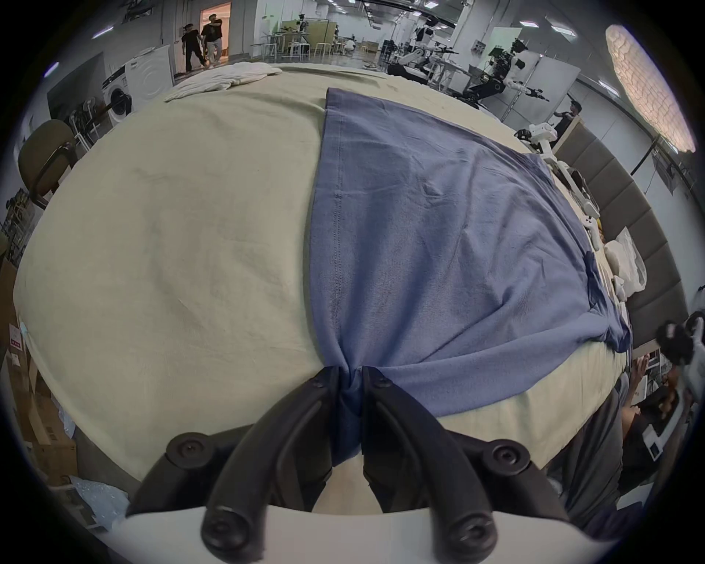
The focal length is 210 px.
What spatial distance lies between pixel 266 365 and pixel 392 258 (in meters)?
0.109

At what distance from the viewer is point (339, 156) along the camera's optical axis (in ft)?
0.593

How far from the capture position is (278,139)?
17.8 cm

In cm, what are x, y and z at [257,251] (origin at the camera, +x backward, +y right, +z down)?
(-12.6, -6.2, -2.0)

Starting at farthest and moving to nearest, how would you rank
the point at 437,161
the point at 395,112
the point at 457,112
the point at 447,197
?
the point at 457,112 → the point at 395,112 → the point at 437,161 → the point at 447,197

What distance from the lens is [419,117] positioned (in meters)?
0.264

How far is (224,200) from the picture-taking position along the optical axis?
13.5 centimetres

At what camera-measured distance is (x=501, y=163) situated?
27.7 centimetres

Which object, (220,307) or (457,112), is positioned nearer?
(220,307)

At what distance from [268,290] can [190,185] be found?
0.132 meters

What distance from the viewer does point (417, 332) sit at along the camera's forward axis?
0.428 ft

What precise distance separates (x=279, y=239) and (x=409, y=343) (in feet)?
0.361

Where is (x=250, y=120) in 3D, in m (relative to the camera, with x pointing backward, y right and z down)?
(-0.194, -0.132, -0.211)

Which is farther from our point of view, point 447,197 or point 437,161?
point 437,161

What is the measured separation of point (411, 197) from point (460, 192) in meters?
0.073

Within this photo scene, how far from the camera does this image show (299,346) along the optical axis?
114 mm

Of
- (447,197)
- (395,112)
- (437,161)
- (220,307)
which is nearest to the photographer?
(220,307)

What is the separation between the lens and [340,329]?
0.402 feet

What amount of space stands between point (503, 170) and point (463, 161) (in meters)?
0.118

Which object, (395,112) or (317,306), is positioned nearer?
(317,306)

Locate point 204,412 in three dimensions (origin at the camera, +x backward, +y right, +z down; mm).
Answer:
(-83, -84, 73)

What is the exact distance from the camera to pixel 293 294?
12.3 cm

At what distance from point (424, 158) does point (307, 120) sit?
0.502 feet
